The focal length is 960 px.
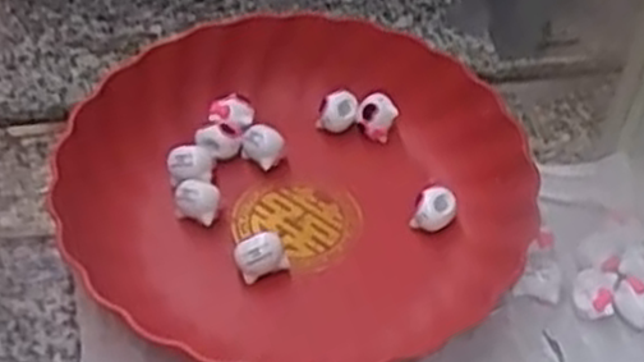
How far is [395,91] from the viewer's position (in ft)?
1.915

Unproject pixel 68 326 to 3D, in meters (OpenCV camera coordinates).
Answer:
(-0.128, 0.074, 0.495)

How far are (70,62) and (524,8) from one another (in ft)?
0.970

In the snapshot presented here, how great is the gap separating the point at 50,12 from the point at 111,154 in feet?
0.556

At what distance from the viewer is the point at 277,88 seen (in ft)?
1.935

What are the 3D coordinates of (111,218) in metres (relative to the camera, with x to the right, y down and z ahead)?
(-0.113, 0.020, 0.524)

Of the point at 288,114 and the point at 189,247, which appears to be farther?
the point at 288,114

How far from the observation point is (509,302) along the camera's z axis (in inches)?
19.96

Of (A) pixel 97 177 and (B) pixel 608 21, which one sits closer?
(A) pixel 97 177

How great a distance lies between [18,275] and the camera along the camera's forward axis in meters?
0.517

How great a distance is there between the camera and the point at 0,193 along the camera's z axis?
55.9cm

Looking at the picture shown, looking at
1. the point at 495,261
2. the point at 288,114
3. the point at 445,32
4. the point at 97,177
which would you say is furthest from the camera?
the point at 445,32

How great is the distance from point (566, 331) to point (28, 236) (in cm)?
29.4

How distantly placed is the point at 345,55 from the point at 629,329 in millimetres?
234

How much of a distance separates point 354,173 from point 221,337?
14.7cm

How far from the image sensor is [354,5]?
2.199 feet

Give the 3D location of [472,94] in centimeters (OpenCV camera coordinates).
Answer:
(8.8, -5.1, 56.0)

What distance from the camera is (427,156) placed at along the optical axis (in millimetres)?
579

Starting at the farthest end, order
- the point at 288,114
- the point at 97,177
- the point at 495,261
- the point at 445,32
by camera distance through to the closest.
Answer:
the point at 445,32 → the point at 288,114 → the point at 97,177 → the point at 495,261

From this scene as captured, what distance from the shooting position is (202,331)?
488mm

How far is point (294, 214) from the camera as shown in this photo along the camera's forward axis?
544 mm

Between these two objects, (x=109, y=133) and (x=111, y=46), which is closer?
(x=109, y=133)

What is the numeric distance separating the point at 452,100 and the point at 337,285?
0.444 feet
